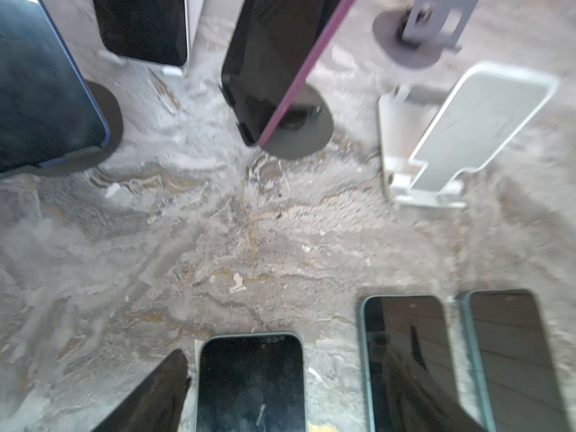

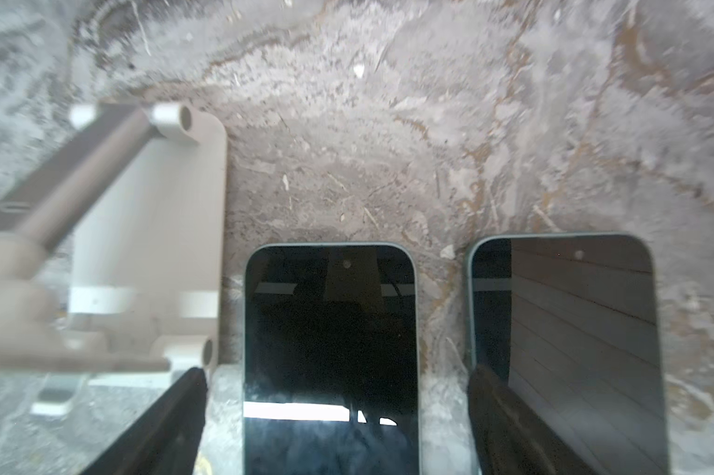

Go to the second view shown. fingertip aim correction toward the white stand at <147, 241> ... Left: 8.4 cm and up: 1.0 cm.
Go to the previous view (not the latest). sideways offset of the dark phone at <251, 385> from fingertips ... Left: 2.1 cm.
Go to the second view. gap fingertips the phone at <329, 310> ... 3.6 cm.
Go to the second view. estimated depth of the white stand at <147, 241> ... 14.3 cm.
